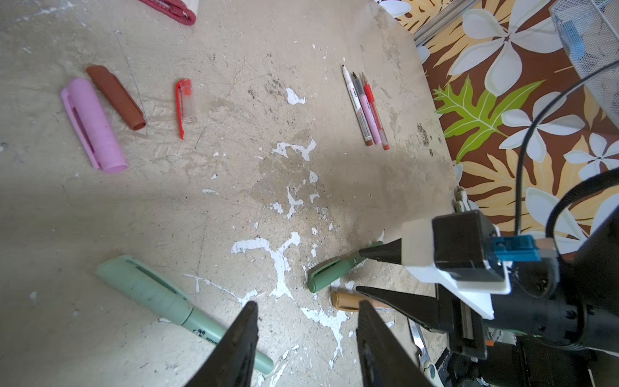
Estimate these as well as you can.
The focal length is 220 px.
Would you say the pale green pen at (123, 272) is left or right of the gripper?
Left
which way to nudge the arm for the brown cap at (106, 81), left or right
Left
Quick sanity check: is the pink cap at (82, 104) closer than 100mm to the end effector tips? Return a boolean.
False
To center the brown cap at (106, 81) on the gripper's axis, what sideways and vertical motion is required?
Left by 136mm, up by 84mm
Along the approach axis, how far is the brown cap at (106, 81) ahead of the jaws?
100mm
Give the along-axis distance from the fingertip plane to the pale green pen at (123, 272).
32mm
